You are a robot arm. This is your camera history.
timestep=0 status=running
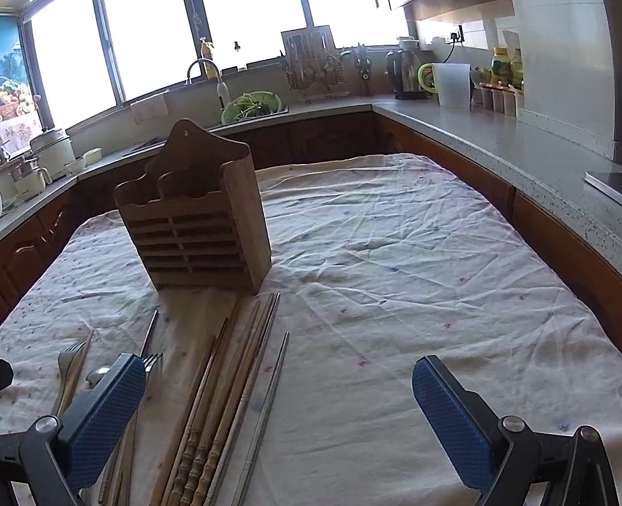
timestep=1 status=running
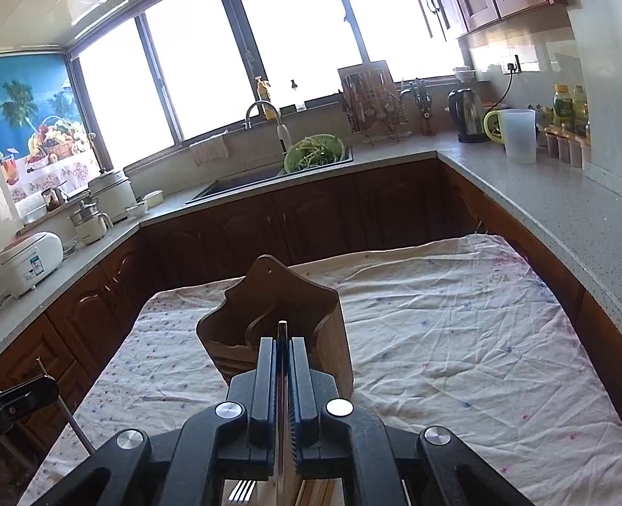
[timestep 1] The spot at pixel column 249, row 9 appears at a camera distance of 1558 millimetres.
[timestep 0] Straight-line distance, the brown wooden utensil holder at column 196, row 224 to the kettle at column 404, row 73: 1266 millimetres.
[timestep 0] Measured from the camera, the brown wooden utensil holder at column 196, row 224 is 298 millimetres away.
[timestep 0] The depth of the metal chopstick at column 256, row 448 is 183 millimetres.
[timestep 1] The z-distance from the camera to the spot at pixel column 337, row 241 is 1396 millimetres.
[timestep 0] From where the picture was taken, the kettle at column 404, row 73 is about 1181 millimetres away.
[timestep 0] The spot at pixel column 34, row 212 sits 950 millimetres from the camera.
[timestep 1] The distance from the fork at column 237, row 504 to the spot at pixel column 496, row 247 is 570 millimetres.
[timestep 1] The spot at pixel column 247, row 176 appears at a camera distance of 1705 millimetres.
